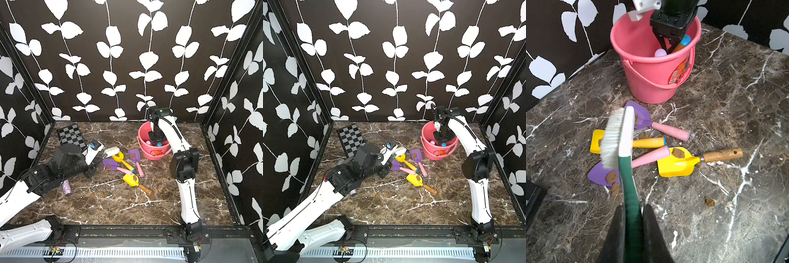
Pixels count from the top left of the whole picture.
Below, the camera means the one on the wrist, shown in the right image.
I'd like to know the distance between the surface at (625, 167) and the surface at (627, 64). Answer in cm. Digits only.

25.3

Need depth of the surface at (547, 166) from the camera. Answer in cm. Digits only.

36.8

Estimate the distance between the camera and the surface at (671, 252). Answer in cm. Digits only.

31.1

Would you say the surface at (625, 167) sits under 8 cm away from the camera?

no

the depth at the surface at (552, 135) in cm? Digits only.

41.0

Find the depth of the surface at (572, 139). Answer in cm. Digits only.

40.6

